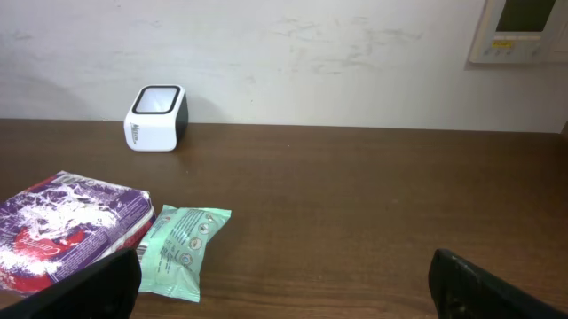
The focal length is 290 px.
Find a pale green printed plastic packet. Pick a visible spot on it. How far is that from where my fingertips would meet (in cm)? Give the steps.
Where the fingertips would meet: at (280, 264), depth ≈ 9.5 cm
Pale green printed plastic packet: at (170, 251), depth ≈ 26.1 cm
Forward = object depth - fingertip depth = 26.1 - 9.5 = 16.6 cm
Right of the fingertips ≈ -10.0 cm
Down from the fingertips ≈ 5.0 cm
Straight-line distance = √(forward² + right² + down²) = √(16.6² + (-10.0)² + 5.0²) = 20.0 cm
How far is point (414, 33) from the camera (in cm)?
52.2
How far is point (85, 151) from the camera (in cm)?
52.5
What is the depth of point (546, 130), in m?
0.60
